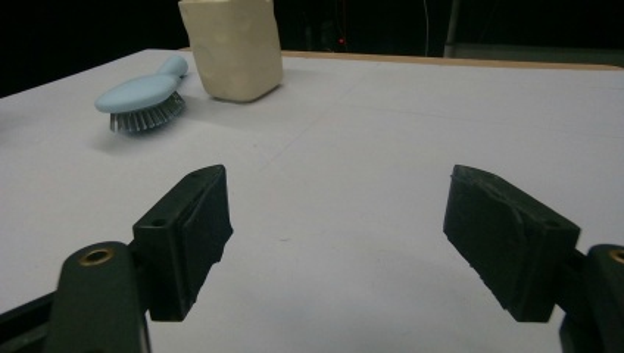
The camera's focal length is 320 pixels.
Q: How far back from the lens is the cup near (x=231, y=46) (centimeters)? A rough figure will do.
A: 32 cm.
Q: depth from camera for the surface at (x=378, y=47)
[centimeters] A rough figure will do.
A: 171 cm.
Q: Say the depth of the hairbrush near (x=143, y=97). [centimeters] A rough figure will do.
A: 30 cm.
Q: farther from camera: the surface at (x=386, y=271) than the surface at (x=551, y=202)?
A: No.
